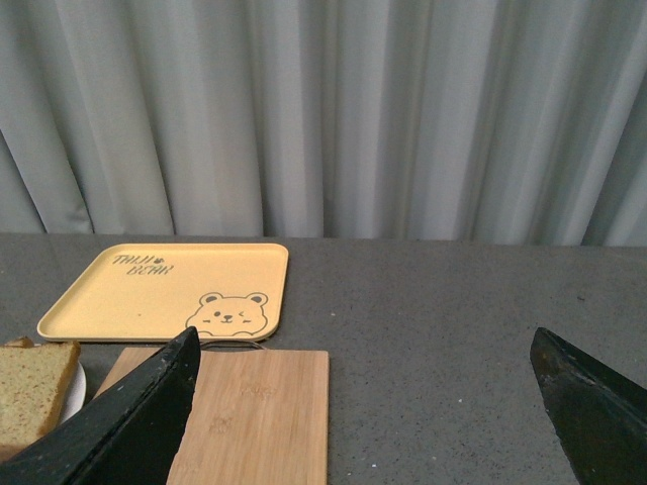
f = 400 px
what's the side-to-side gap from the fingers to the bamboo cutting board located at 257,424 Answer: 7.2 centimetres to the left or so.
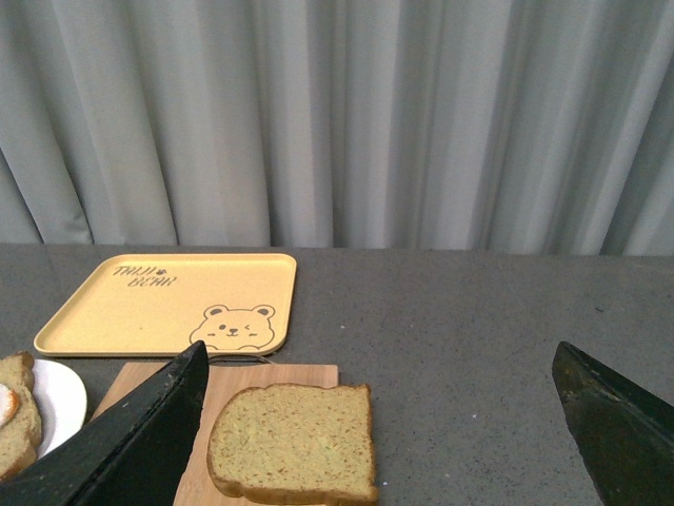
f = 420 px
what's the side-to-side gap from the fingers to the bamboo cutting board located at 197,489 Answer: 12.7 centimetres to the left or so.
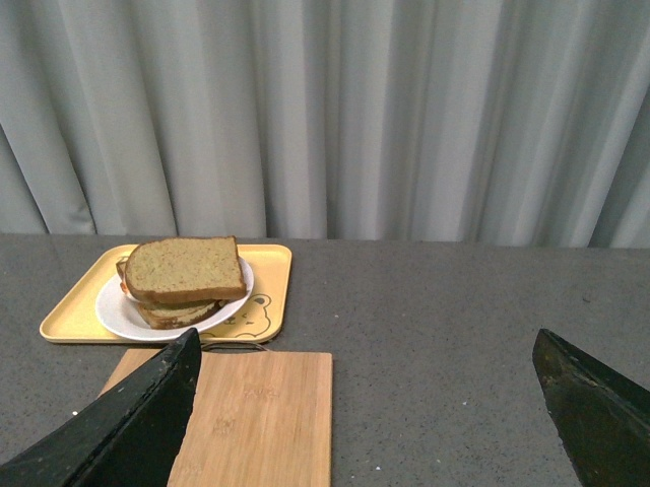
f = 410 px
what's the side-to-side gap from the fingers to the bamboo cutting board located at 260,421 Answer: 7.1 centimetres to the left or so.
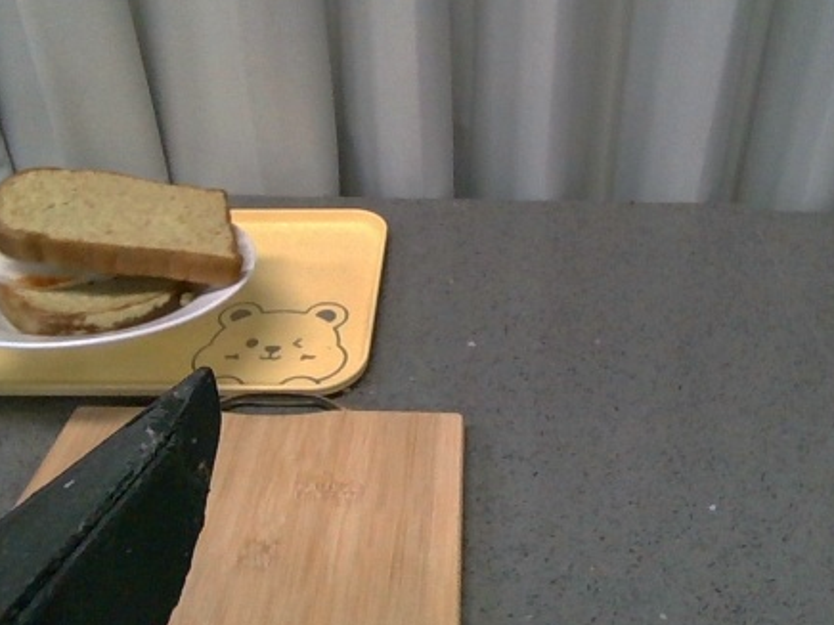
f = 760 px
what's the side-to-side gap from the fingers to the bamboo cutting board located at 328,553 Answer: 7.2 centimetres to the left or so.
